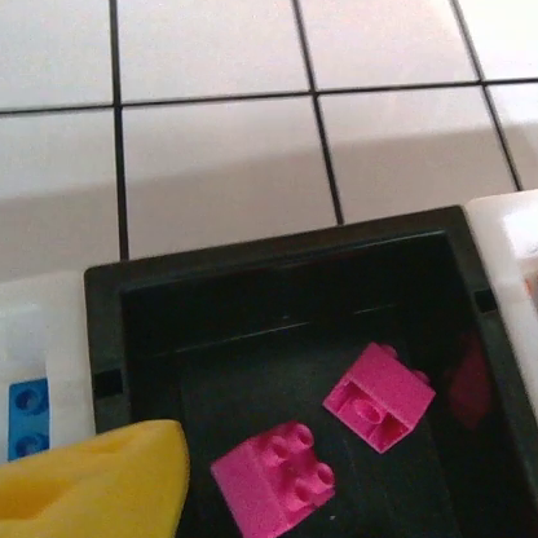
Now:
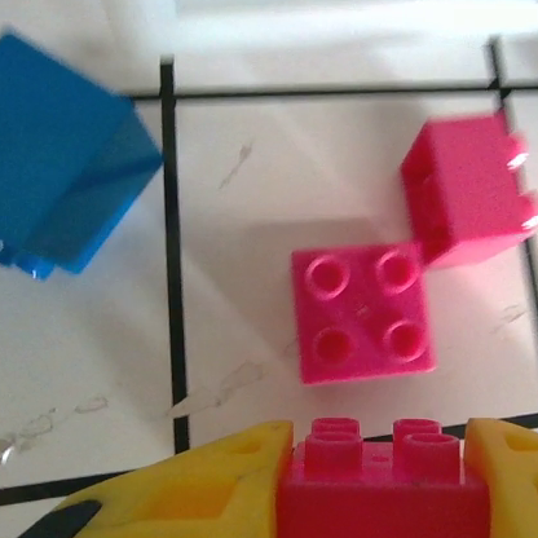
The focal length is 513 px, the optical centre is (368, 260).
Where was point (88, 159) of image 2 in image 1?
out of view
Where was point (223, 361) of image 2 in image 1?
out of view
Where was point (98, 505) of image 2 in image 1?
on the gripper
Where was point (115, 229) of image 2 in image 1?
out of view
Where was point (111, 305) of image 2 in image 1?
out of view
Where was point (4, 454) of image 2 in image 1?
out of view
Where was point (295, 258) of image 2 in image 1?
out of view
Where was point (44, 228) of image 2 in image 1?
out of view
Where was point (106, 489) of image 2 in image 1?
on the gripper
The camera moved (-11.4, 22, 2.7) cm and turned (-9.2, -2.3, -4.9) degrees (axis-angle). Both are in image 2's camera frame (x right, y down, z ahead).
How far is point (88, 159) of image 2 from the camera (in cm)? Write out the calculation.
In image 1: out of view, so can't triangulate
Depth ≈ 10.6 cm
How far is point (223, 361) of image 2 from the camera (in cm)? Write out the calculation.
In image 1: out of view, so can't triangulate
Depth ≈ 13.1 cm
